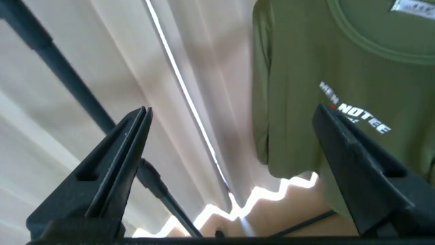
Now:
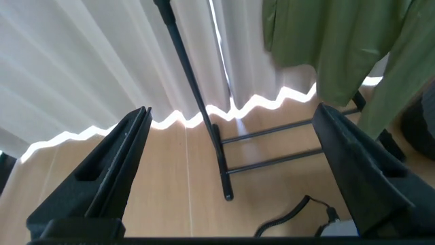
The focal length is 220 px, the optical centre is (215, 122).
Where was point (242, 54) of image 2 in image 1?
[239, 159]
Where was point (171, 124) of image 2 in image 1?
[169, 232]
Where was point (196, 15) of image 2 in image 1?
[187, 137]
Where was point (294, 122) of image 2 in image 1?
[304, 214]
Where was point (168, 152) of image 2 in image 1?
out of view
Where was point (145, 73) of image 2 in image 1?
[137, 193]
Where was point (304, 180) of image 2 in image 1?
out of view
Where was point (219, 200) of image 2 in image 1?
out of view
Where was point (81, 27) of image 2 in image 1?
[63, 167]
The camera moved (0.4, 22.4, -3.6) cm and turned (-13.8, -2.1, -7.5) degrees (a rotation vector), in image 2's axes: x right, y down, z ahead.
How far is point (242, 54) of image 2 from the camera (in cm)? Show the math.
Same point in image 1: (239, 159)
Lens distortion: small
Without the rotation = (239, 159) rotated by (13.8, 2.1, 7.5) degrees = (245, 109)
Shift in y = 109 - 54 = 55 px
Pixels from centre = 109 - 122 = -13 px
Depth = (focal length × move down - pixels from centre × move ahead) / shift = (220 × 22.4 - (-13) × (-3.6)) / 55 = (4928 - 46.8) / 55 = 4881.2 / 55 = 88.7 cm
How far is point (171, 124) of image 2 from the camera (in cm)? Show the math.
Same point in image 1: (169, 232)
Lens distortion: small
Without the rotation = (169, 232) rotated by (13.8, 2.1, 7.5) degrees = (171, 166)
Shift in y = 166 - 124 = 42 px
Pixels from centre = 166 - 122 = 44 px
Depth = (focal length × move down - pixels from centre × move ahead) / shift = (220 × 22.4 - 44 × (-3.6)) / 42 = (4928 - (-158.4)) / 42 = 5086.4 / 42 = 121.1 cm
